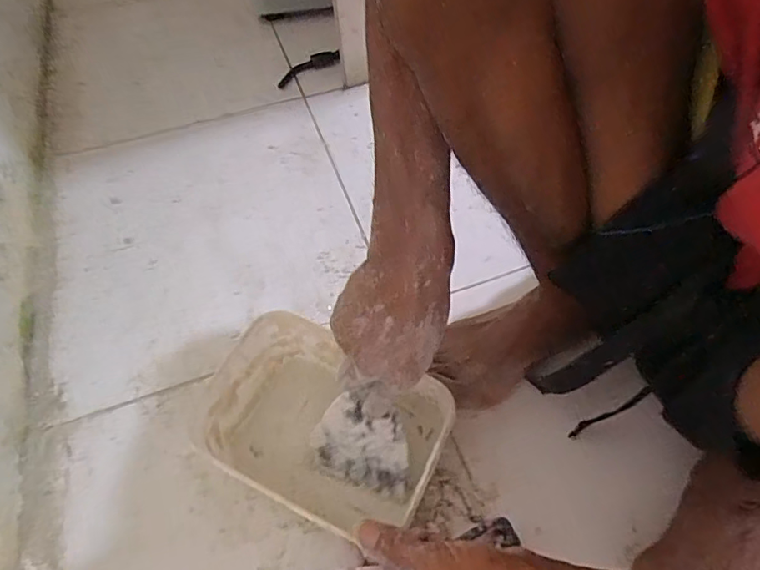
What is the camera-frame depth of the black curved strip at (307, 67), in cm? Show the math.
Edges: (278, 82), (340, 53)
Actual size parallel to the image plane ≈ 10.7 cm
Size in the image = √((340 - 278)² + (82 - 53)²) = 68 px
Focal length ≈ 520 px
Depth = focal length × actual size / size in the image = 520 × 10.7 / 68 = 81.8 cm
